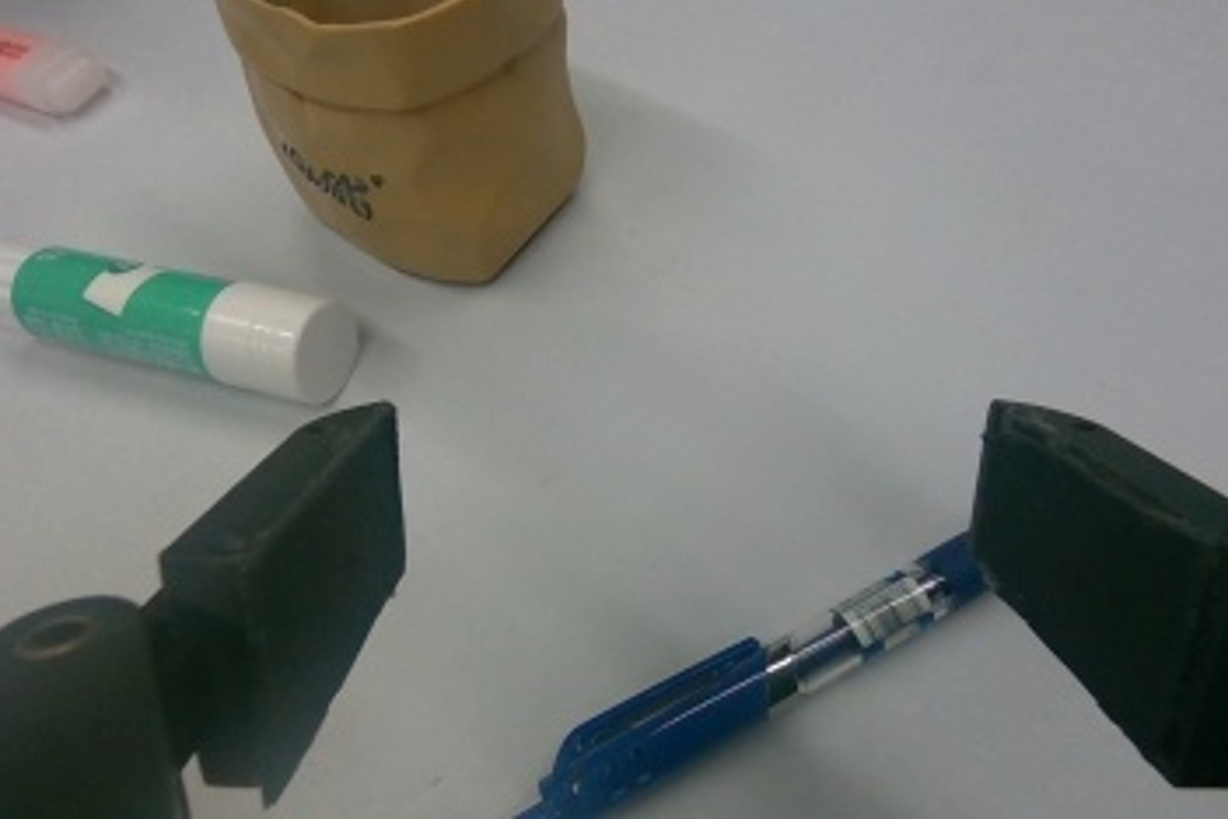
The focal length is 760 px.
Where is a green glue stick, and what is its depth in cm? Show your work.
Location: (250, 337)
Opposite edges: (151, 367), (173, 271)
Size in pixels = sqrt((173 - 151)^2 + (367 - 271)^2) = 98 px
Physical size: about 2.4 cm
Depth = focal length * physical size / size in pixels = 760 * 2.4 / 98 = 18.6 cm
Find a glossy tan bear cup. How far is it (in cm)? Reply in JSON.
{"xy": [404, 71], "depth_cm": 14.8}
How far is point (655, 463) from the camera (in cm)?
17.4
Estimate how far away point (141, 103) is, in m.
0.26
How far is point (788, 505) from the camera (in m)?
0.17
